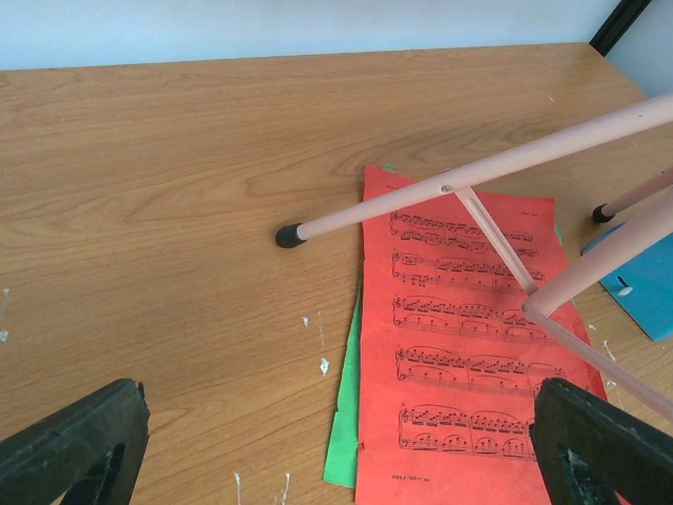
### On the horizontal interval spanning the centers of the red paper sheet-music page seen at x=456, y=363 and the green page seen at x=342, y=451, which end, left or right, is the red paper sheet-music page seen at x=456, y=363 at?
right

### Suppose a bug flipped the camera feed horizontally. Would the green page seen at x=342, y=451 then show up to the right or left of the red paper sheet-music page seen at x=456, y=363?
right

